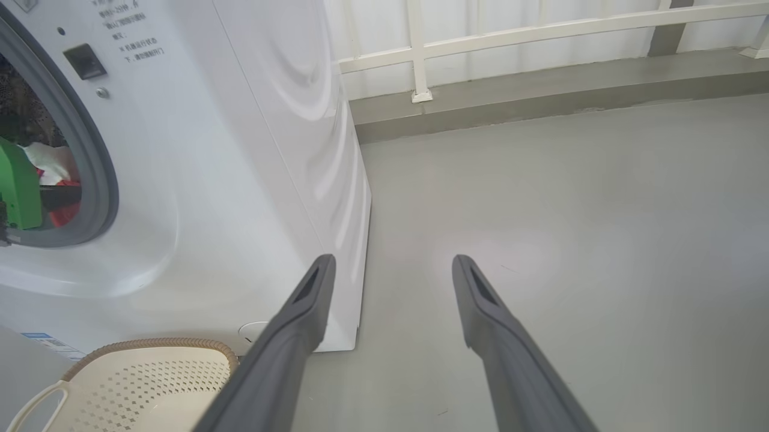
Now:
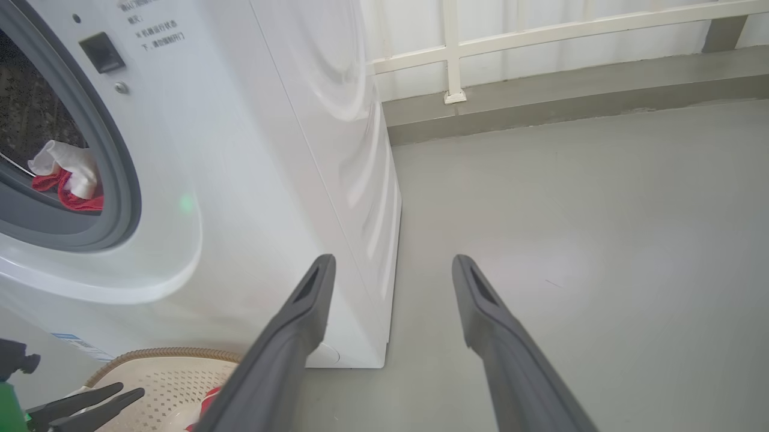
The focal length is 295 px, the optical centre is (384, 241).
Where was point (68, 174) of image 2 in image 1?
[41, 172]
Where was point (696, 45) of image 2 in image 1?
[642, 49]
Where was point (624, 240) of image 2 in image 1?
[570, 228]
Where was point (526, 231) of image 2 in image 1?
[486, 222]
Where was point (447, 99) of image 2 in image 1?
[414, 98]
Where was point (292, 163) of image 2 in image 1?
[262, 160]
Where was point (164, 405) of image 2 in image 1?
[142, 397]
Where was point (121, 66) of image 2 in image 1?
[103, 73]
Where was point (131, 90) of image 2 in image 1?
[112, 95]
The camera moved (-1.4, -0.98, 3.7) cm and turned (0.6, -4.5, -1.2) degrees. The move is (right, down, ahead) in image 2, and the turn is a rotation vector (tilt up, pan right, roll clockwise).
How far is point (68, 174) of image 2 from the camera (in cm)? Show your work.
Same point in image 1: (41, 172)
Lens distortion: too large to triangulate
Depth ≈ 36.5 cm
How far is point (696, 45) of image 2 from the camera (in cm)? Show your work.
Same point in image 1: (642, 49)
Lens distortion: too large to triangulate
Depth ≈ 89.5 cm
